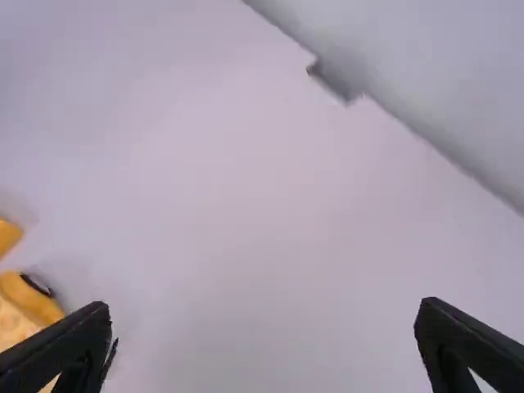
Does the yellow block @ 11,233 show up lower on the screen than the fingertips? No.
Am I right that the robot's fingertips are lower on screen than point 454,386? No.
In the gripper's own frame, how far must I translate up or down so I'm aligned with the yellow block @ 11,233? 5.6 cm down.
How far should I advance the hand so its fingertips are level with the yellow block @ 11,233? Approx. 13.5 cm.
